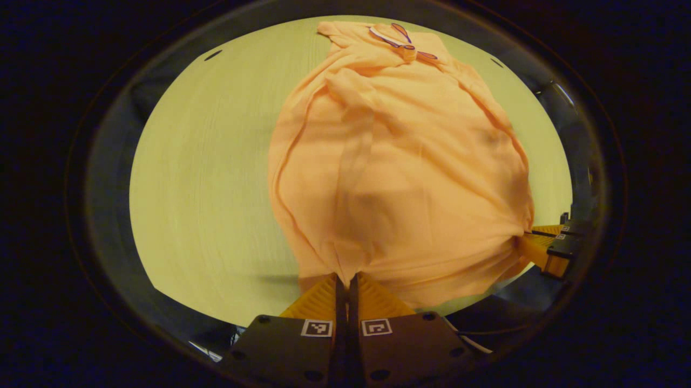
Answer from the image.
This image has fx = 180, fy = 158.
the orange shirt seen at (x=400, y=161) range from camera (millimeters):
143
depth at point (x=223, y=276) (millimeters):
144
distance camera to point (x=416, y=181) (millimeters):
140
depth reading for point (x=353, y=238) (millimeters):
137
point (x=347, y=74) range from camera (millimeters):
140
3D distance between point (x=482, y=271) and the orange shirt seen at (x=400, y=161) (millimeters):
181
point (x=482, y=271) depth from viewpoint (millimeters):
140
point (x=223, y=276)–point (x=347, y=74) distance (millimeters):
295
